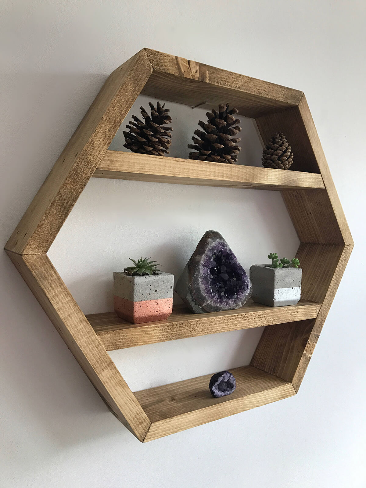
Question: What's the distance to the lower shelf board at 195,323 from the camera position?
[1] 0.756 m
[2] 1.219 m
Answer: 1

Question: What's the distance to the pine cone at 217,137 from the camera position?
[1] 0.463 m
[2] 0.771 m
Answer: 2

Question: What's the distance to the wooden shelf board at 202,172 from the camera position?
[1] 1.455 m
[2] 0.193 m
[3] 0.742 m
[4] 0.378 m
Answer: 3

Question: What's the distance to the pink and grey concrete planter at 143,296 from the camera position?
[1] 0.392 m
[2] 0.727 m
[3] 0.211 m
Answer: 2

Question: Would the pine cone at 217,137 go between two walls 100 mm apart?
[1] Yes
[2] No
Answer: 1

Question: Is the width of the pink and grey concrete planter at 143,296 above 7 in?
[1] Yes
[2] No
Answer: 2

